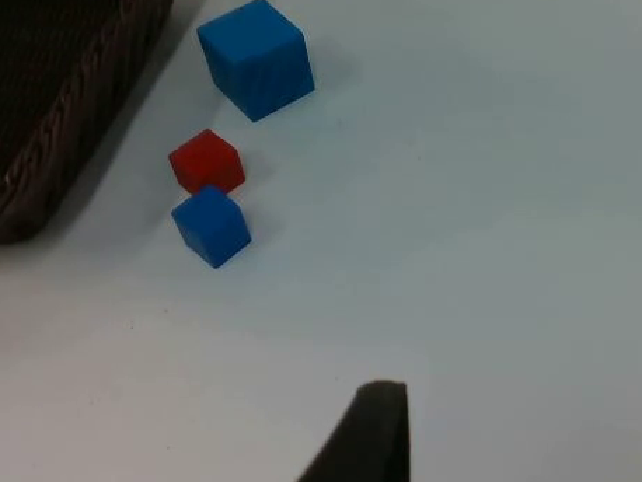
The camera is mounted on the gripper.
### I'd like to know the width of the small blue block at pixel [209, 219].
1.5 inches

